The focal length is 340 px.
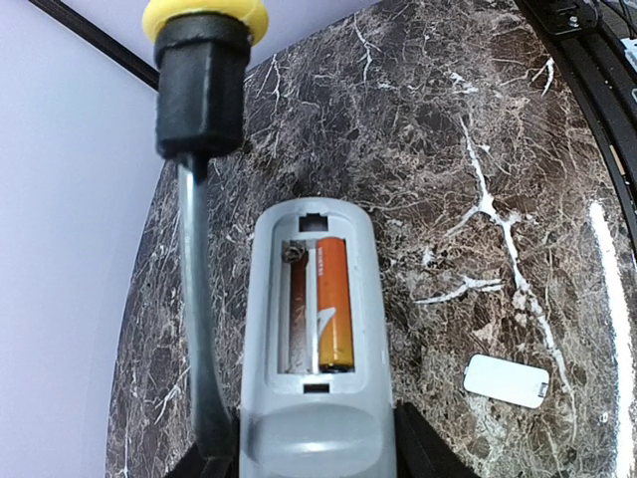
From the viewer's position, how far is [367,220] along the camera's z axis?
0.124 meters

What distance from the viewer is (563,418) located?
0.531 ft

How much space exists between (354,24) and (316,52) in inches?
3.14

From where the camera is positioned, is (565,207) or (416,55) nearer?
(565,207)

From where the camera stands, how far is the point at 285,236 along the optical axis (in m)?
0.117

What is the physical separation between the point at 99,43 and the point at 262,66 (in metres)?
0.406

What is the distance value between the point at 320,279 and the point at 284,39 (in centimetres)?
62.4

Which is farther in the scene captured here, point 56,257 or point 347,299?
point 56,257

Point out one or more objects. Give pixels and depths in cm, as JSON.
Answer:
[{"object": "remote", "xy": [315, 418], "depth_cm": 8.0}]

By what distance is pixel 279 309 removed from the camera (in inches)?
4.00

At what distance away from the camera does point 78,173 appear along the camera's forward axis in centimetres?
54.8

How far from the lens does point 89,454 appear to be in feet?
1.445

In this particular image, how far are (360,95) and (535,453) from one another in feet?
1.339

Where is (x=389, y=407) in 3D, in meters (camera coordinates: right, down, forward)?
(0.022, 0.046, 0.085)

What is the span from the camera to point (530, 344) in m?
0.197

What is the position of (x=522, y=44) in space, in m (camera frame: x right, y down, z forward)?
(0.232, -0.214, 0.281)

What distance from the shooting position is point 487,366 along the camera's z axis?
0.208 metres

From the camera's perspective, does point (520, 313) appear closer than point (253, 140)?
Yes
